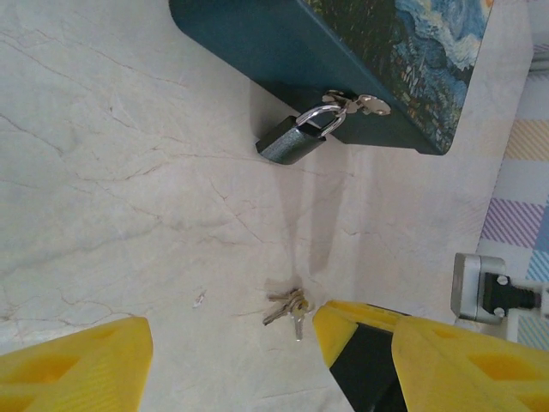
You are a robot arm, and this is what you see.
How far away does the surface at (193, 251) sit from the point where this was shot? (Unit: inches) 7.2 inches.
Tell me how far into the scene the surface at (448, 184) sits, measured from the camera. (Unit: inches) 17.6 inches.
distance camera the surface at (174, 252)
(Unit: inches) 6.9 inches.
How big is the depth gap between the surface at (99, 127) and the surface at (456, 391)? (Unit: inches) 2.9 inches.
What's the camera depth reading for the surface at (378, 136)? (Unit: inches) 8.5 inches.
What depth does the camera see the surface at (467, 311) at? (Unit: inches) 7.9 inches.
